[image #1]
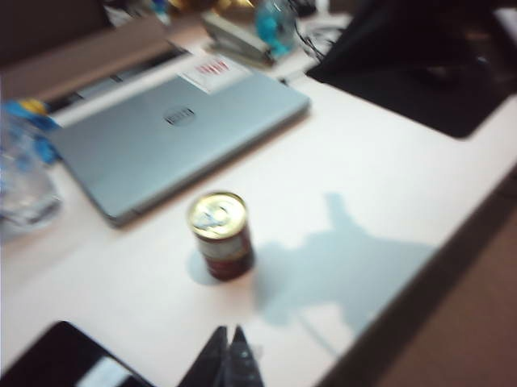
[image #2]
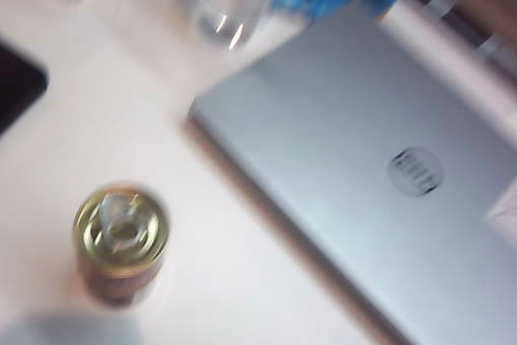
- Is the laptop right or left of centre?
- Right.
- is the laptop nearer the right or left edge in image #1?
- Left.
